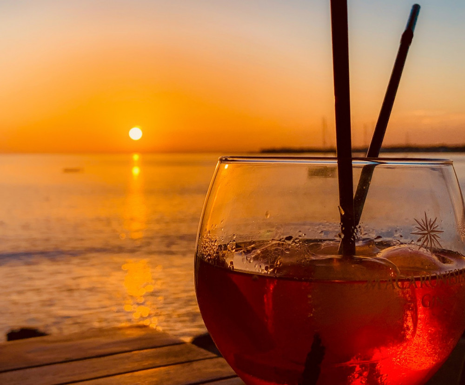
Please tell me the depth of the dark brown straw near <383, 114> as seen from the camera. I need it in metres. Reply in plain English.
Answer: Estimated at 0.336 metres.
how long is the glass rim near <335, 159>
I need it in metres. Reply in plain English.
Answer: That's around 0.083 metres.
